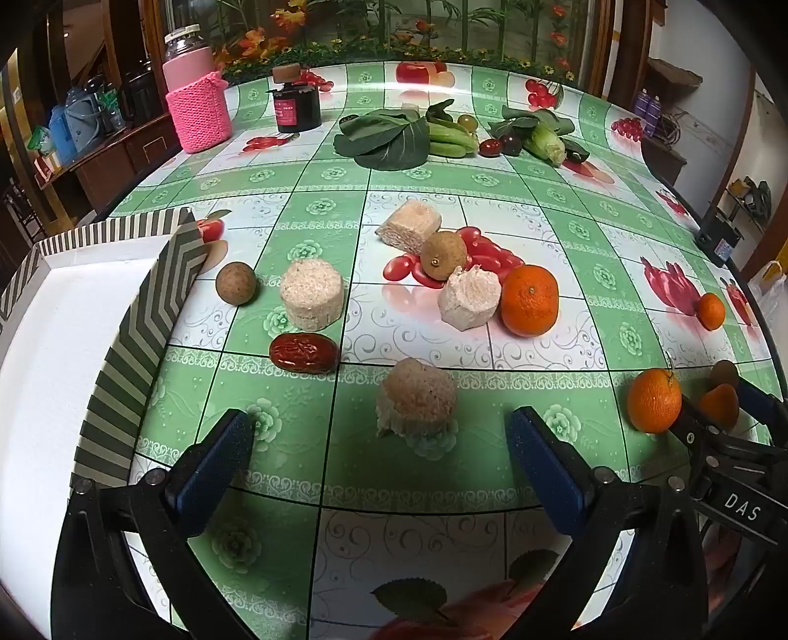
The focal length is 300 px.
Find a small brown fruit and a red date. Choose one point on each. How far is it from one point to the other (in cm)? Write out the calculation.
Small brown fruit: pixel (444, 252), depth: about 14.0 cm
Red date: pixel (294, 352), depth: about 11.3 cm
Offset in the image plane: about 7.8 cm
Depth offset = 14.0 - 11.3 = 2.7 cm
Distance = sqrt(offset in the image plane^2 + depth offset^2) = sqrt(7.8^2 + 2.7^2) = 8.3 cm
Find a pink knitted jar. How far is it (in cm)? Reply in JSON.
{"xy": [198, 105], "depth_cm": 25.2}
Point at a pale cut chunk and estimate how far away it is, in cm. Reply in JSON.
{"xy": [406, 230], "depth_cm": 14.9}
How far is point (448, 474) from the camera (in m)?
0.100
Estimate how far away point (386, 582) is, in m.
0.075
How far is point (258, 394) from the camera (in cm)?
11.9
